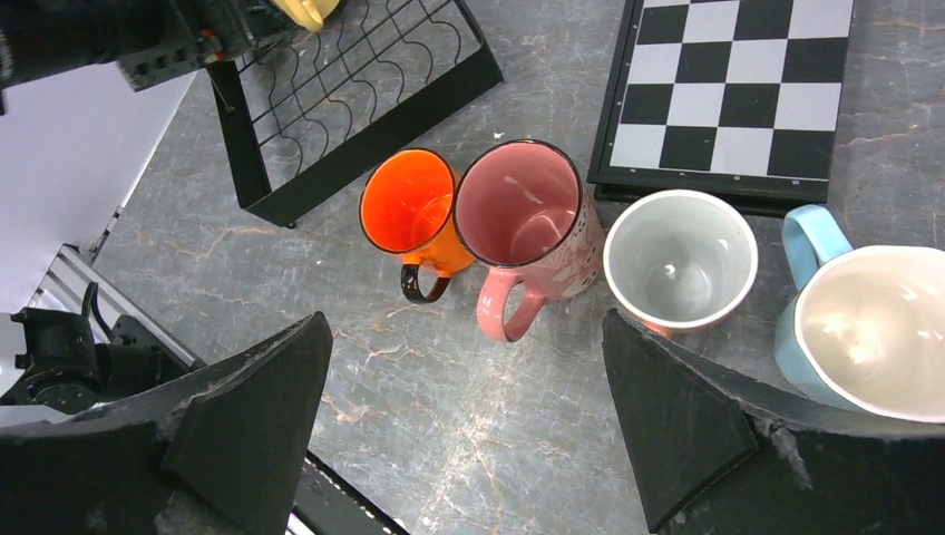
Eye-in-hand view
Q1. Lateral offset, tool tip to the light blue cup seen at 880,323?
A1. right: 26.0 centimetres

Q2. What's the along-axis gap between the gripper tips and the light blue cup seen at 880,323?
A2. approx. 8.2 centimetres

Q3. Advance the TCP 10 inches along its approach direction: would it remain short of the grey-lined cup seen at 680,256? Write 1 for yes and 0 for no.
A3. 0

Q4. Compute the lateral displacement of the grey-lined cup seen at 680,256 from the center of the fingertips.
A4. right: 16.1 centimetres

